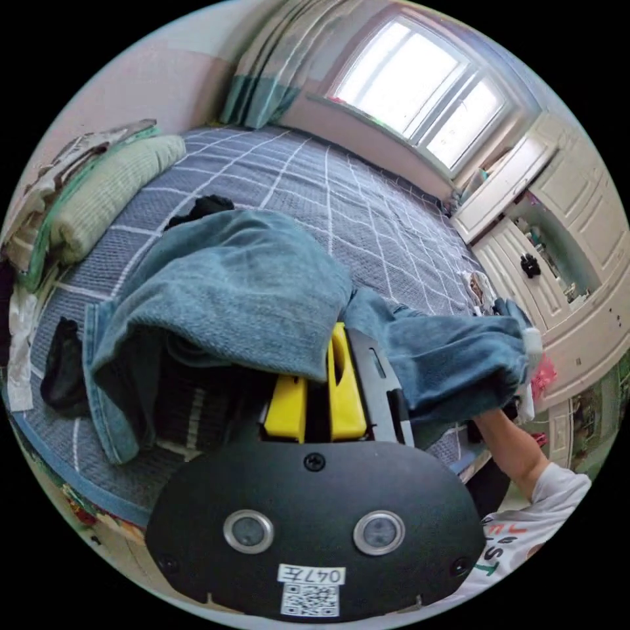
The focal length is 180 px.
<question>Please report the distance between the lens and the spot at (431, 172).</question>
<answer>131.1 cm</answer>
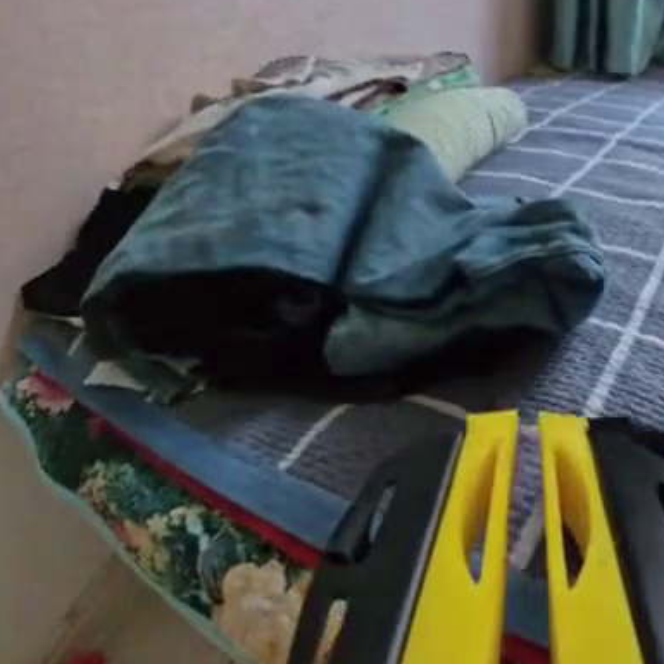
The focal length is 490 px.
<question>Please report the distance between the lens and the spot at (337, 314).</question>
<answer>42.4 cm</answer>
